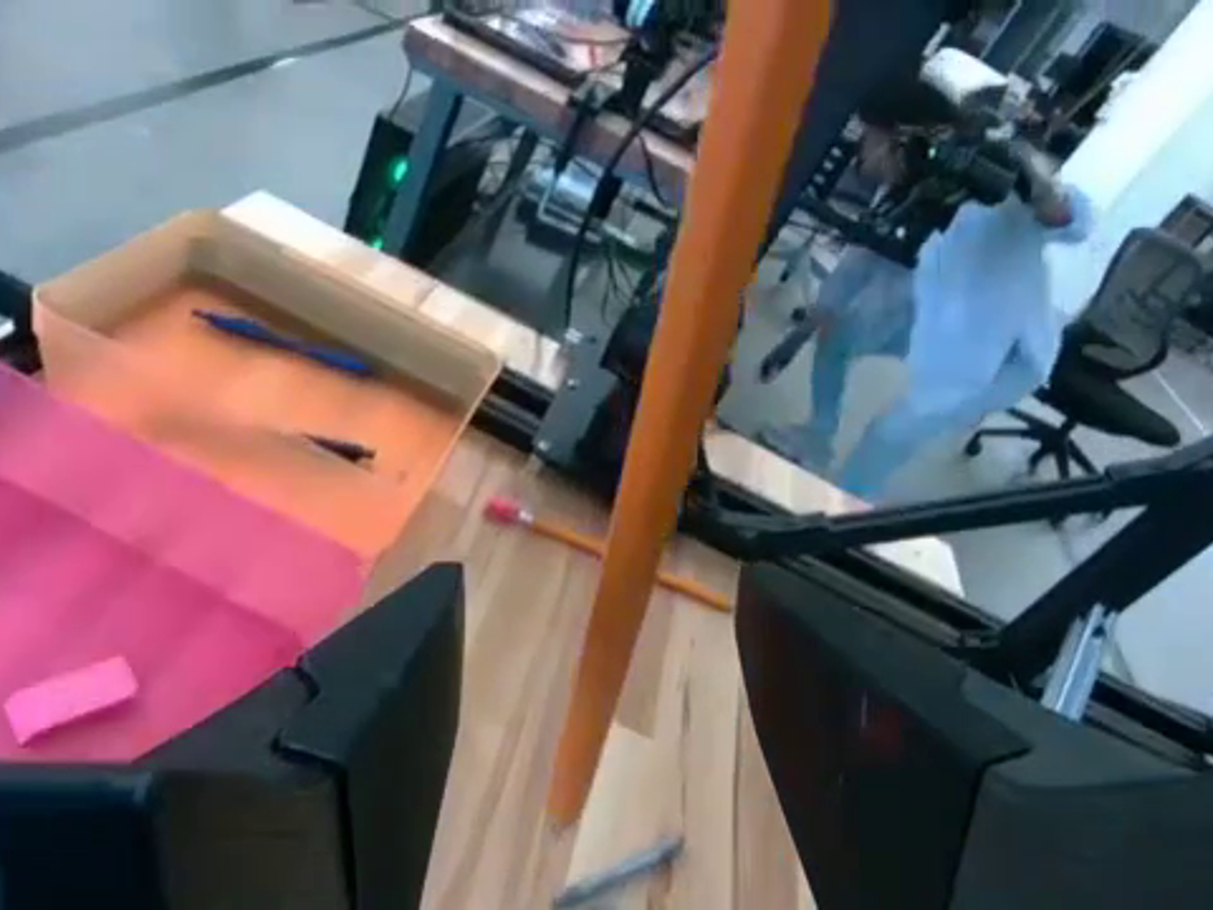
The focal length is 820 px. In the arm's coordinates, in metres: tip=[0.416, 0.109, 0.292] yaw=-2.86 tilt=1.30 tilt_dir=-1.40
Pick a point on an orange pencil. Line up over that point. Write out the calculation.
Orange pencil: pixel (701, 329)
Spot straight below the gripper: below the image
Offset right in the image: about -0.013 m
Offset up in the image: about -0.008 m, after correcting for the viewing angle (in raw pixels, the point is above the landing spot)
Image right, in the arm's axes = (cos(yaw), sin(yaw)) = (cos(-2.86), sin(-2.86)) = (-0.961, -0.278)
Image up, in the arm's axes = (-sin(yaw), cos(yaw)) = (0.278, -0.961)
Move = offset right * image right + offset up * image up = -0.013 * (-0.961, -0.278) + (-0.008) * (0.278, -0.961) = (0.010, 0.011) m
Target = tip + move = (0.416, 0.109) + (0.010, 0.011) = (0.426, 0.120) m
Distance to move = sqrt(0.010^2 + 0.011^2) = 0.015 m
Lined up before the move (within 0.02 m)? 0.015 < 0.02, so yes
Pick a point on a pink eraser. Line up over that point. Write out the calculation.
Pink eraser: pixel (66, 701)
Spot straight below the gripper: below the image
Offset right in the image: about -0.126 m
Offset up in the image: about 0.154 m
Image right, in the arm's axes = (cos(yaw), sin(yaw)) = (cos(-2.86), sin(-2.86)) = (-0.961, -0.278)
Image up, in the arm's axes = (-sin(yaw), cos(yaw)) = (0.278, -0.961)
Move = offset right * image right + offset up * image up = -0.126 * (-0.961, -0.278) + 0.154 * (0.278, -0.961) = (0.164, -0.113) m
Target = tip + move = (0.416, 0.109) + (0.164, -0.113) = (0.580, -0.004) m
Distance to move = sqrt(0.164^2 + (-0.113)^2) = 0.199 m
Lined up before the move (within 0.02 m)? 0.199 >= 0.02, so no
